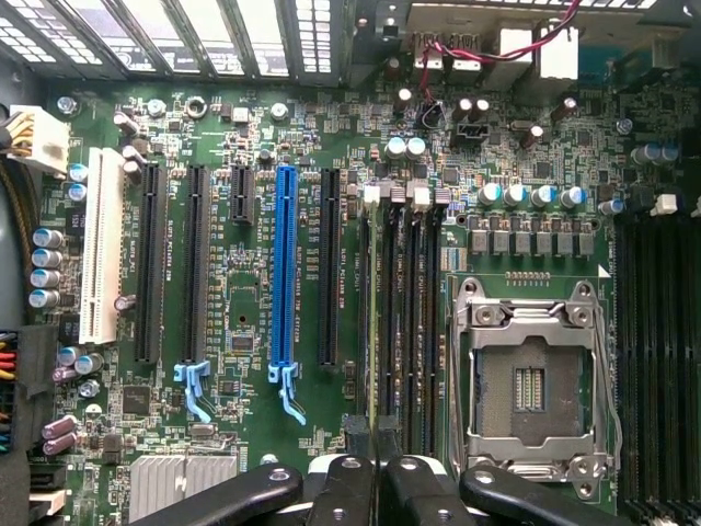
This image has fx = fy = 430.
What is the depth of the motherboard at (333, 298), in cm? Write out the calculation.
Physical span ≈ 26.9 cm
Edges: (35, 305), (616, 293)
Span in pixels = √((616 - 35)² + (305 - 293)²) = 581 px
Depth = focal length × physical span / span in pixels = 430 × 26.9 / 581 = 19.9 cm
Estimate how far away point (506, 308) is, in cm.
20.2
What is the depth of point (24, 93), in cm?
19.5
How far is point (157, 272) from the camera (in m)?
0.195
